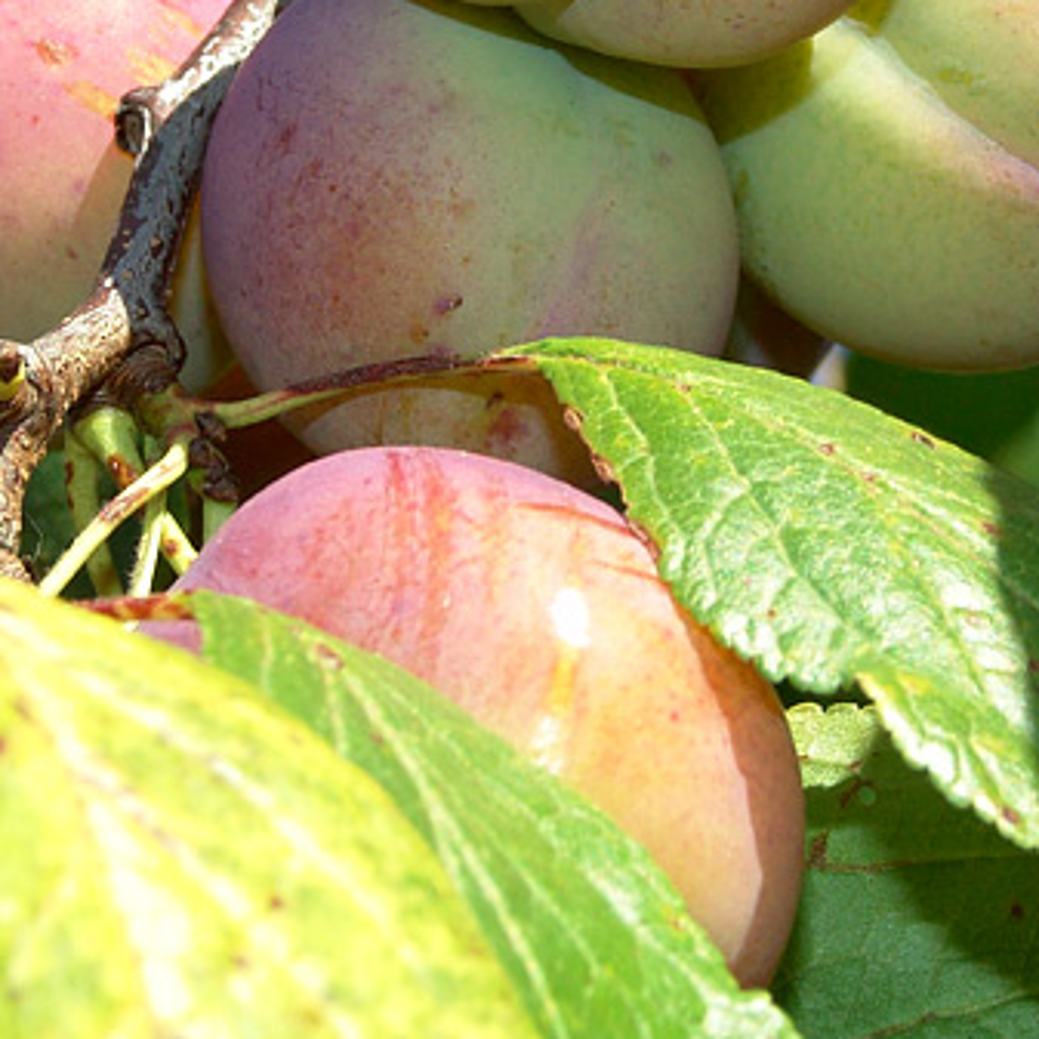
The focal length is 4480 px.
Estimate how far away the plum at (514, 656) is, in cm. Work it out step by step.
Edge pixels: (240, 507), (800, 902)
True size ~ 4.0 cm
Size in the image = sqrt((800 - 240)**2 + (902 - 507)**2) = 685 px
Depth = focal length * true size / size in the image = 4480 * 4.0 / 685 = 26.2 cm
